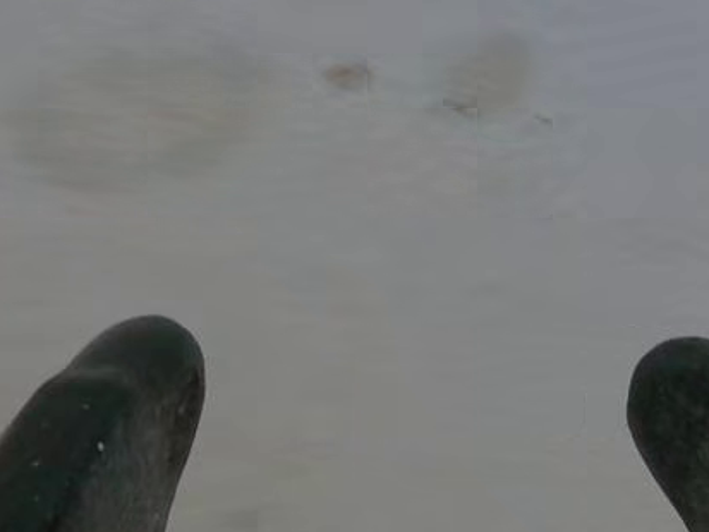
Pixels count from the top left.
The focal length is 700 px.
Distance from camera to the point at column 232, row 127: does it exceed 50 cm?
No.
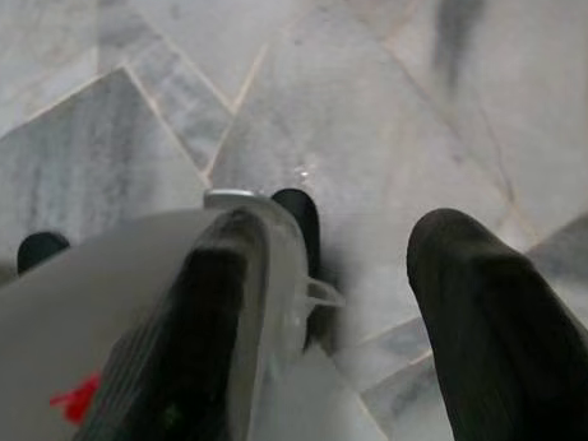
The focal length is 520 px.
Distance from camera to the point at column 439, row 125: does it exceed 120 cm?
No.
